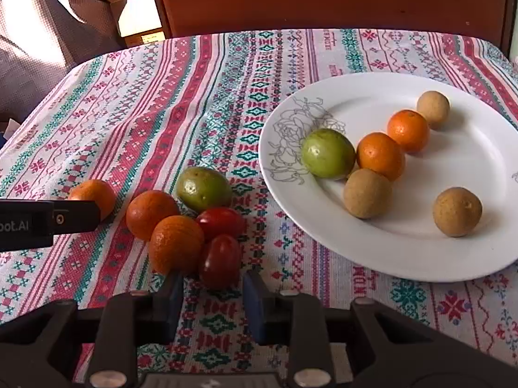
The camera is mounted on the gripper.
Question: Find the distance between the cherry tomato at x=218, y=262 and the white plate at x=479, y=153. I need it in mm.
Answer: About 199 millimeters.

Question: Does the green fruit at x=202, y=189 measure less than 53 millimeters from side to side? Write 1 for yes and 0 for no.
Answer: 1

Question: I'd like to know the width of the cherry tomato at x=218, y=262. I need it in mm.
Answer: About 21 millimeters.

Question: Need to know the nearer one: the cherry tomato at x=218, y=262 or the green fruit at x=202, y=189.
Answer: The cherry tomato.

